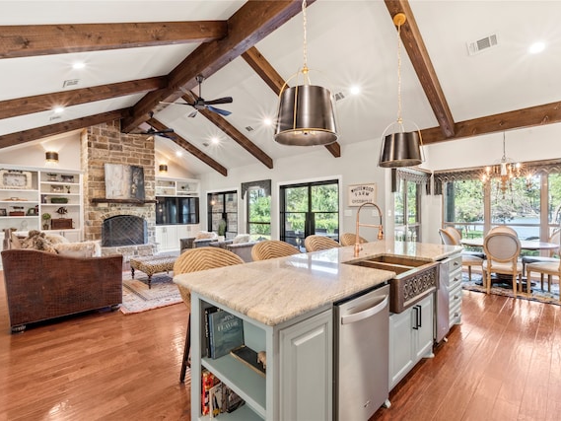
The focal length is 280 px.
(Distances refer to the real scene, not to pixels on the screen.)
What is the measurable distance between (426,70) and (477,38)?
610 millimetres

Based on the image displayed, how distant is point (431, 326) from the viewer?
2491 millimetres

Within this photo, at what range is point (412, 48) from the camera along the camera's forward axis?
3.61 meters

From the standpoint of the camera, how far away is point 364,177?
596 cm

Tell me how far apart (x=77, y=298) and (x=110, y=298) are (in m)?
0.36

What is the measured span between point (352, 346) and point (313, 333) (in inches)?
13.3

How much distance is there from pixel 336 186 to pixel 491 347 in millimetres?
4327

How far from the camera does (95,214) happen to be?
23.5ft

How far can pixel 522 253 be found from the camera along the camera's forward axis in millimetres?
6192

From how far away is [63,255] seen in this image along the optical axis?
10.7ft

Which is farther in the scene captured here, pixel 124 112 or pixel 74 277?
pixel 124 112

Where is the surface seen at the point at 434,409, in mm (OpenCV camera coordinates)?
(1020, 1321, 1890)

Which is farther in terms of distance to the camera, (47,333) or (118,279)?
(118,279)

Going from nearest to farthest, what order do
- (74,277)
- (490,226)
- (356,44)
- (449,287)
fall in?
(449,287), (74,277), (356,44), (490,226)

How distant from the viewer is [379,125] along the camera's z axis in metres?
5.44

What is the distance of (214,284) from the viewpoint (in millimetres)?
1573

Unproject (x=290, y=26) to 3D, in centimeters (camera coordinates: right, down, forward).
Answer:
(13, -249, 384)

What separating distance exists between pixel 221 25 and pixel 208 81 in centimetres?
192

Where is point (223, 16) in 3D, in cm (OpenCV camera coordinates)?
(-72, -245, 359)

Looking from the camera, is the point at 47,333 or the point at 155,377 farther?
the point at 47,333

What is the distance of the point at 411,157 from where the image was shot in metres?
2.54

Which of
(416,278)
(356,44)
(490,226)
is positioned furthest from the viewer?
(490,226)

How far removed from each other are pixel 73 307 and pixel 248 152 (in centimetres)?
534
